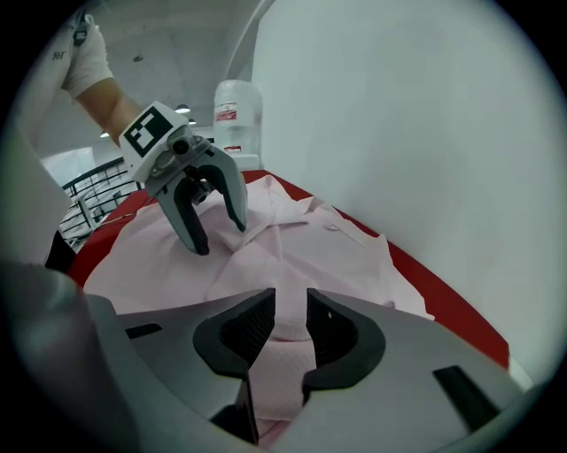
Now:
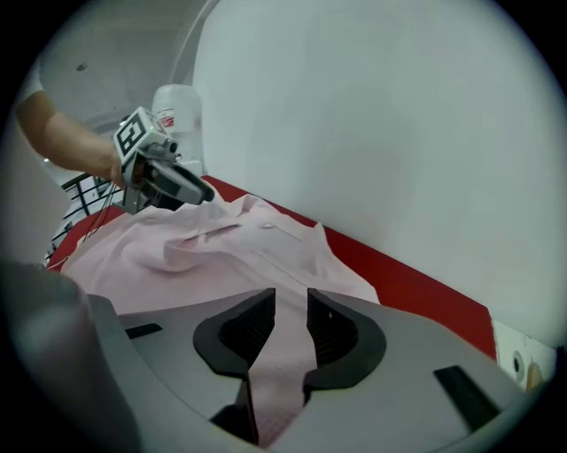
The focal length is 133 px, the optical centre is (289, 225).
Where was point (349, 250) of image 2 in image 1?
[404, 264]
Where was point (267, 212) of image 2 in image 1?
[331, 215]
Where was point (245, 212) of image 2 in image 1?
[310, 212]
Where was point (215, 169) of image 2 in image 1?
[272, 165]
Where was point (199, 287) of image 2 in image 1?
[280, 274]
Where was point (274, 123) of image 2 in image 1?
[345, 131]
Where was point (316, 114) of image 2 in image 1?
[391, 131]
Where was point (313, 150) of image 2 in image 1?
[384, 165]
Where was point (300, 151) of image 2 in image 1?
[371, 163]
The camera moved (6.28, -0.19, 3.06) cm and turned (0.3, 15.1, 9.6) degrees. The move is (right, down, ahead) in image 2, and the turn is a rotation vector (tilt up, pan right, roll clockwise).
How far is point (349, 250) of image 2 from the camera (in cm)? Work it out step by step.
Match in image 1: (404, 264)
Lens distortion: too large to triangulate
Depth ≈ 22.7 cm
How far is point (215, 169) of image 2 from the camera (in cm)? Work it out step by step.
Match in image 1: (272, 165)
Lens distortion: too large to triangulate
Depth ≈ 60.6 cm
